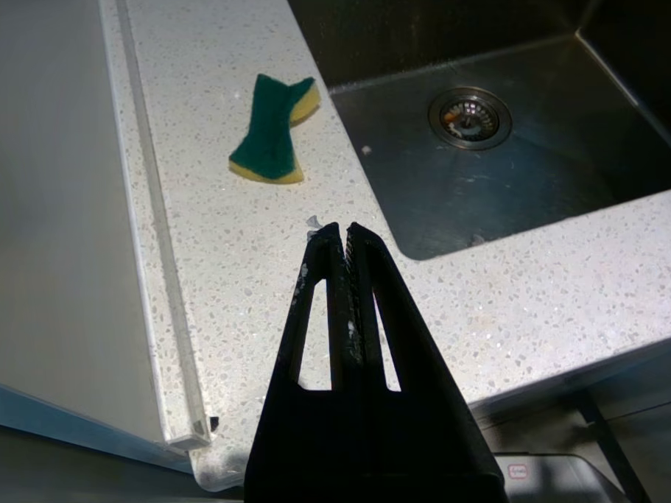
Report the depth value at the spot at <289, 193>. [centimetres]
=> I'd say 33.0 centimetres.
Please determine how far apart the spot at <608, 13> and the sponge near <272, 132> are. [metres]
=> Best guess: 0.623 metres.
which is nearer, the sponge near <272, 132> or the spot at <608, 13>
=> The sponge near <272, 132>.
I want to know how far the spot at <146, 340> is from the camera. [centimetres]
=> 26.6 centimetres from the camera.
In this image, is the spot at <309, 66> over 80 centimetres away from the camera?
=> nope
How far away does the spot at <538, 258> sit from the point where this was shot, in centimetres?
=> Roughly 32.3 centimetres.
